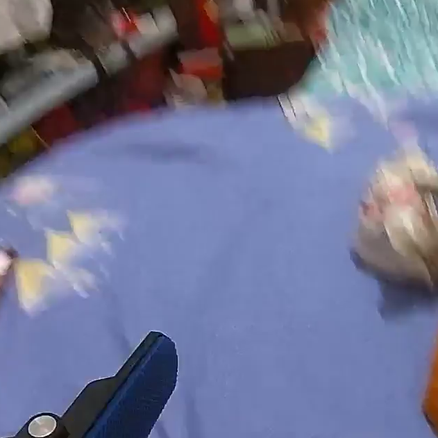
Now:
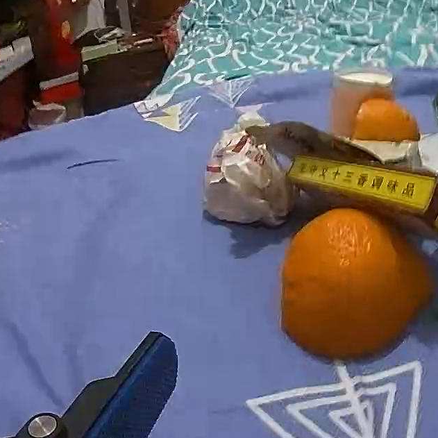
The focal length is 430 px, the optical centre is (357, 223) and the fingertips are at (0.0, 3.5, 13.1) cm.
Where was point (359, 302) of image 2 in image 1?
out of view
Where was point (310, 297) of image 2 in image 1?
out of view
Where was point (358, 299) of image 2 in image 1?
out of view
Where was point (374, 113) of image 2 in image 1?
out of view
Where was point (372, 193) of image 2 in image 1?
out of view
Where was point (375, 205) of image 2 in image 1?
out of view
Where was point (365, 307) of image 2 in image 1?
out of view
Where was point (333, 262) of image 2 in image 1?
out of view
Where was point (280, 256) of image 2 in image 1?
[434, 333]
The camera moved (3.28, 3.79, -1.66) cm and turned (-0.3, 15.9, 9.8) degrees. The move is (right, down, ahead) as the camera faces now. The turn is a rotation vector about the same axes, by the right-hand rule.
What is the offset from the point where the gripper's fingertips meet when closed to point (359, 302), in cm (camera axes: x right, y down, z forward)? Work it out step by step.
Match in image 1: out of view, so can't triangulate
Depth by eye ≈ 21.3 cm
Right of the camera = (x − centre x) × depth ÷ focal length = (359 − 357) × 21.3 ÷ 430 = 0.1 cm
Down from the camera = (y − centre y) × depth ÷ focal length = (302 − 223) × 21.3 ÷ 430 = 3.9 cm
Offset = (right, down, depth) − fingertips = (0.1, 3.9, 21.3) − (0.0, 3.5, 13.1) = (0.1, 0.4, 8.2) cm
Would closing now pinch that exact spot? no
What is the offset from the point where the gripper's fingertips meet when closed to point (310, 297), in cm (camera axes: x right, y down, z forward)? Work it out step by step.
Match in image 1: out of view, so can't triangulate
Depth by eye ≈ 21.8 cm
Right of the camera = (x − centre x) × depth ÷ focal length = (310 − 357) × 21.8 ÷ 430 = -2.4 cm
Down from the camera = (y − centre y) × depth ÷ focal length = (297 − 223) × 21.8 ÷ 430 = 3.8 cm
Offset = (right, down, depth) − fingertips = (-2.4, 3.8, 21.8) − (0.0, 3.5, 13.1) = (-2.4, 0.3, 8.7) cm
Would closing now pinch that exact spot? no
